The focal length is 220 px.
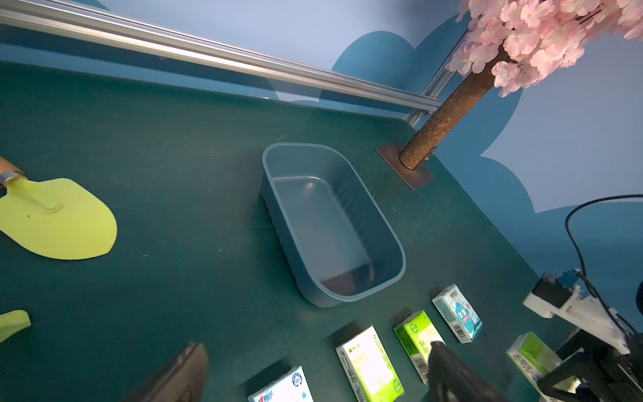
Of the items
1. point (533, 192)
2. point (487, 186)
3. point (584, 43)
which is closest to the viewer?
point (584, 43)

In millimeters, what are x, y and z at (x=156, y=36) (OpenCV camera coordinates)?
(-237, -250, 332)

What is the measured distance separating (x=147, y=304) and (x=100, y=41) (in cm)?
34.3

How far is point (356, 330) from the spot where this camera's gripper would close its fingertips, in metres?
0.226

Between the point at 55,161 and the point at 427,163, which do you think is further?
the point at 427,163

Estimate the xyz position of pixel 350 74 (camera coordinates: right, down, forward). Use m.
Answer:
(0.083, -0.333, 0.565)

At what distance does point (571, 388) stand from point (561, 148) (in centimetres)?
49.8

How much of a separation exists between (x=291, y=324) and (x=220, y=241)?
0.130 metres

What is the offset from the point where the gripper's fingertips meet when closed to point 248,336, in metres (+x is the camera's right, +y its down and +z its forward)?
(-0.074, 0.070, 0.148)

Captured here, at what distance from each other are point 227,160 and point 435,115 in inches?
18.70

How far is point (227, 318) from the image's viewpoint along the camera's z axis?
24.4 centimetres

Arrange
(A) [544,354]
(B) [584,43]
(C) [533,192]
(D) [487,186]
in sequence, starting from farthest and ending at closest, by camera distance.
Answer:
(D) [487,186]
(C) [533,192]
(B) [584,43]
(A) [544,354]

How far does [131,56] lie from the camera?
0.363 meters

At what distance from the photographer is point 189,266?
0.256m

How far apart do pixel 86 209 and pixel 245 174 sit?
18.6cm

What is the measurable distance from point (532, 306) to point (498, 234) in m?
0.363

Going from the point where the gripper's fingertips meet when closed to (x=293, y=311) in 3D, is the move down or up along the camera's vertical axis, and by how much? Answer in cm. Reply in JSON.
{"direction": "down", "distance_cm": 5.8}

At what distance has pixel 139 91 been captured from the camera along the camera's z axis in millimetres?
367

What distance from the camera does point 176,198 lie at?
0.292m

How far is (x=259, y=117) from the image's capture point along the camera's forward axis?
0.453 m

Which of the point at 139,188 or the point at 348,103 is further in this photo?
the point at 348,103

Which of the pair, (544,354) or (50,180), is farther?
(544,354)

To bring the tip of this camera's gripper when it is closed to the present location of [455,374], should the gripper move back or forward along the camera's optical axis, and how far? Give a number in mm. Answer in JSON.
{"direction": "back", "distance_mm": 25}

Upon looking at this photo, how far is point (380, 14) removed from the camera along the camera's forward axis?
49.1cm

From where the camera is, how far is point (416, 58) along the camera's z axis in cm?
61.8

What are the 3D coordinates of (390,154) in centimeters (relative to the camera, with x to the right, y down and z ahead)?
(19.3, -15.2, 59.2)

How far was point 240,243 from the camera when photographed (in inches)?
11.59
